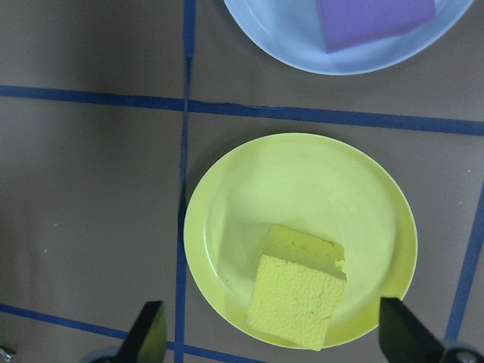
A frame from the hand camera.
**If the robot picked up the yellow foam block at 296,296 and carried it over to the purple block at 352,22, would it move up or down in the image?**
Up

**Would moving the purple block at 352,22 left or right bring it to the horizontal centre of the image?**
Left

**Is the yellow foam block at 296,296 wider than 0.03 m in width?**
Yes

